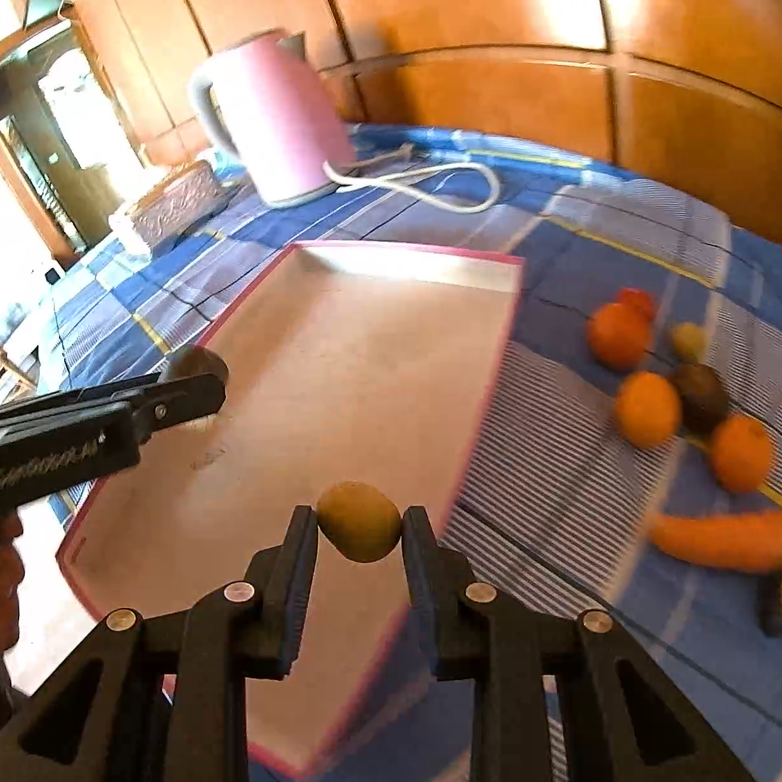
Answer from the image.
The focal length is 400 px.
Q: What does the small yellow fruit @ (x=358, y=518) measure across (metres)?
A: 0.03 m
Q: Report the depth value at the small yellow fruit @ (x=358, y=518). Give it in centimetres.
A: 12 cm
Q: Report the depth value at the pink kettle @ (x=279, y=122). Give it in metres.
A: 0.37 m
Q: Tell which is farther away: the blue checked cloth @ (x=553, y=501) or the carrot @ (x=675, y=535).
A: the blue checked cloth
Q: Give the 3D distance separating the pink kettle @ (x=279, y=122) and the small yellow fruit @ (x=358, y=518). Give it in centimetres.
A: 46 cm
